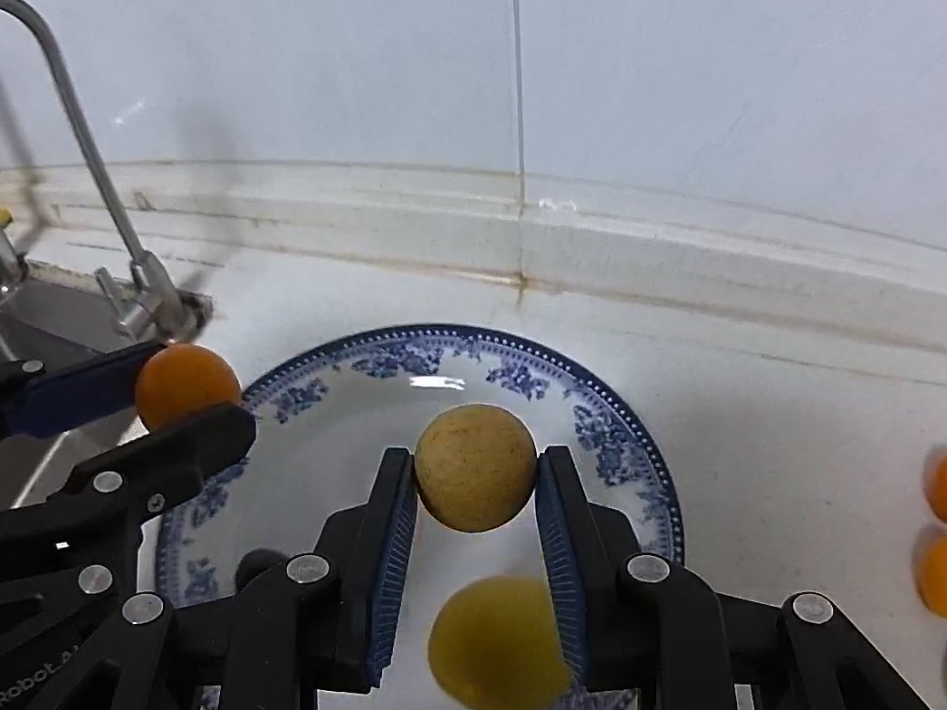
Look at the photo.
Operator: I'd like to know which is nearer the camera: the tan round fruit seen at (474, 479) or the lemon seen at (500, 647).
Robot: The tan round fruit, by the look of it.
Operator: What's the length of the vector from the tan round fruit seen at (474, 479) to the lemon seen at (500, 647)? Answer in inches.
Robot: I'd say 3in.
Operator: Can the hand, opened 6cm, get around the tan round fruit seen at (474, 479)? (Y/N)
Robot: Y
